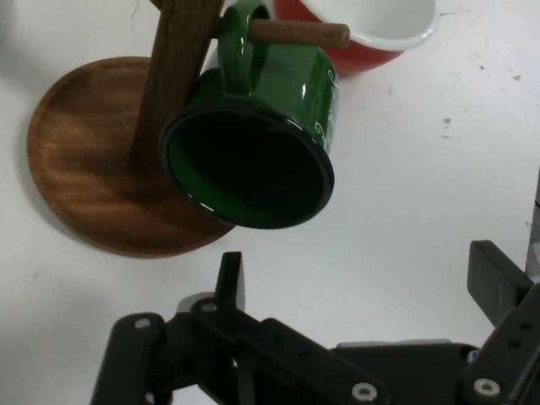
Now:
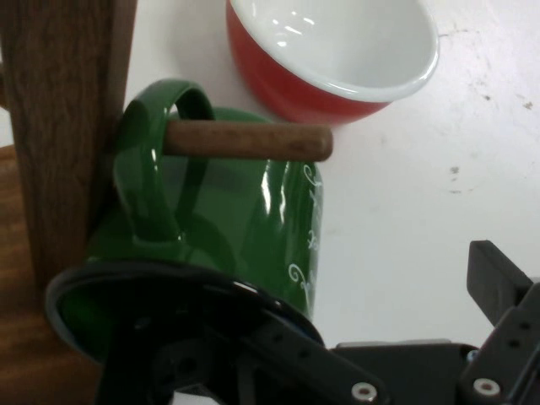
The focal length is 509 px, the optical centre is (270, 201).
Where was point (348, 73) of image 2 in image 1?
[367, 34]
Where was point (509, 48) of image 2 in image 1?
[505, 30]
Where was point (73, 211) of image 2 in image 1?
[180, 83]
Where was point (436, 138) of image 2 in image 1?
[435, 94]
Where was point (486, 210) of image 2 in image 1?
[470, 154]
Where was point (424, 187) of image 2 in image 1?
[421, 130]
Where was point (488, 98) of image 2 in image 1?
[482, 68]
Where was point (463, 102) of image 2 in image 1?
[461, 69]
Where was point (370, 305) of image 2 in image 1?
[369, 209]
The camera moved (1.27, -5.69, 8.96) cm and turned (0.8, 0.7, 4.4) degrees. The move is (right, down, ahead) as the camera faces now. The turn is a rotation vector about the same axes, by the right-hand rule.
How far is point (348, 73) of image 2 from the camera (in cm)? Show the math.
Same point in image 1: (367, 34)
Lens distortion: small
With the camera's turn undone = (367, 34) rotated by (-0.8, -0.7, -4.4) degrees = (347, 36)
Parallax in y = 36 - 73 = -37 px
Pixels from centre = 36 - 201 = -165 px
Depth = (focal length * move down - pixels from centre * move ahead) / parallax = (509 * (-5.69) - (-165) * 8.96) / (-37) = (-2896.21 - (-1478.4)) / (-37) = -1417.81 / (-37) = 38.3 cm
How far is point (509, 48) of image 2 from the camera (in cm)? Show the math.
Same point in image 1: (505, 30)
Lens distortion: small
With the camera's turn undone = (505, 30) rotated by (-0.8, -0.7, -4.4) degrees = (483, 22)
Parallax in x = 483 - 509 = -26 px
Pixels from centre = 483 - 270 = 213 px
Depth = (focal length * move right - pixels from centre * move ahead) / parallax = (509 * 1.27 - 213 * 8.96) / (-26) = (646.43 - 1908.48) / (-26) = -1262.05 / (-26) = 48.5 cm
